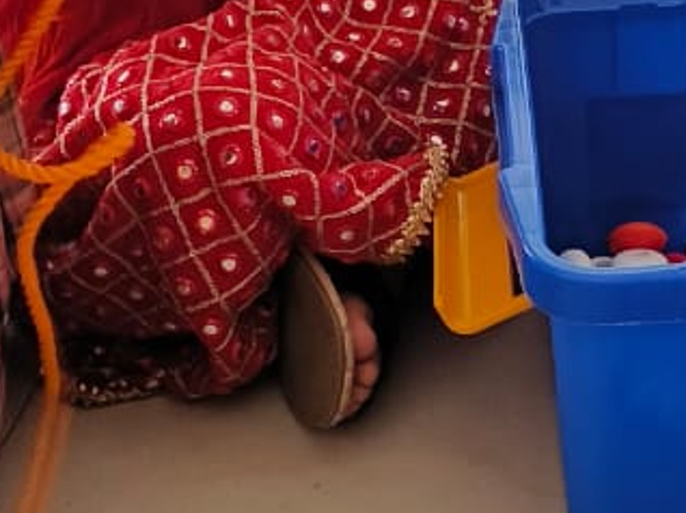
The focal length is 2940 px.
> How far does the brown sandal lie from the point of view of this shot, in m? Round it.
In camera coordinates, the brown sandal has a depth of 1.2 metres.
